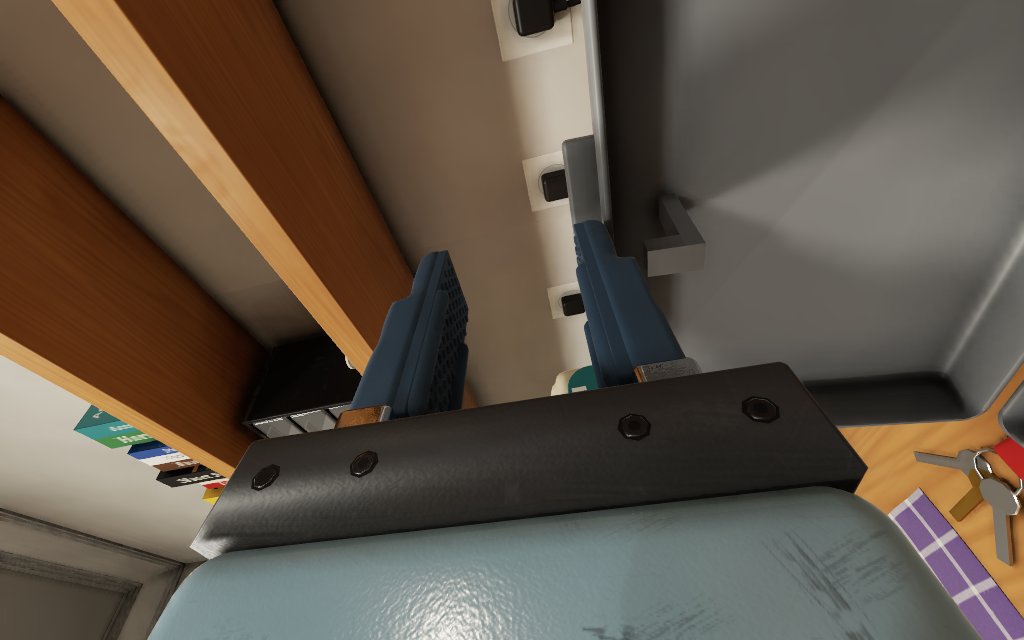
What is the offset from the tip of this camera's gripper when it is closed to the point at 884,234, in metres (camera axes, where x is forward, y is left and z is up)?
(0.015, -0.152, 0.016)

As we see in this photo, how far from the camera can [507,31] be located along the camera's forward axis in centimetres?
44.1

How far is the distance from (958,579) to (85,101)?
3.031 ft

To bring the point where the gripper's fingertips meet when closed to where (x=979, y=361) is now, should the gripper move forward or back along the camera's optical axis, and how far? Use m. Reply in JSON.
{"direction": "forward", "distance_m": 0.036}

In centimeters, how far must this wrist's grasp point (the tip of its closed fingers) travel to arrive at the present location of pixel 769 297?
12.6

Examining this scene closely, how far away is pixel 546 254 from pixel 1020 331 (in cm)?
53.2

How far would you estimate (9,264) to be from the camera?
1.381 feet

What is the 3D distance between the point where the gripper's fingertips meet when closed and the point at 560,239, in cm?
51.1

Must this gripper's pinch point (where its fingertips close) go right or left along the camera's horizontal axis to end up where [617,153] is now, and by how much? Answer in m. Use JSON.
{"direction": "right", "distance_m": 0.039}

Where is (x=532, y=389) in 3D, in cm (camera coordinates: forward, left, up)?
(94.5, -4.8, -16.3)

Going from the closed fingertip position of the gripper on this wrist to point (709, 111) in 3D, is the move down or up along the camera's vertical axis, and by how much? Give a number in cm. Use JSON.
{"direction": "up", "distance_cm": 5.6}

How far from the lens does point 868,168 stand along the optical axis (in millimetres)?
152

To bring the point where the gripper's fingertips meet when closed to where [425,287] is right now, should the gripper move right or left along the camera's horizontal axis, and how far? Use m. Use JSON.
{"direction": "left", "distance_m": 0.029}

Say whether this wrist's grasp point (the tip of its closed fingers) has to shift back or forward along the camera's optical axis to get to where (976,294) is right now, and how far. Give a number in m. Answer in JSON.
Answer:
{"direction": "forward", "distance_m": 0.028}

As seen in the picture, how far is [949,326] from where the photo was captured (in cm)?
19.2

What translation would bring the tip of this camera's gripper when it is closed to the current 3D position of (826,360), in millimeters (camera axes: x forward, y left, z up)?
(59, -162, -40)

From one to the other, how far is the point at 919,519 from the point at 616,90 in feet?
1.313

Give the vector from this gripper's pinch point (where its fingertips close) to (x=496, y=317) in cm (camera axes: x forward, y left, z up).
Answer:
(61.0, 3.1, -1.4)

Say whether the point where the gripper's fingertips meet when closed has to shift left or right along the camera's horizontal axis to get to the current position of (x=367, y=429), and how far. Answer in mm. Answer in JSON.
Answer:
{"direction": "left", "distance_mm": 27}

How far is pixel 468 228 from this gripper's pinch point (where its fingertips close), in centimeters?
48.5
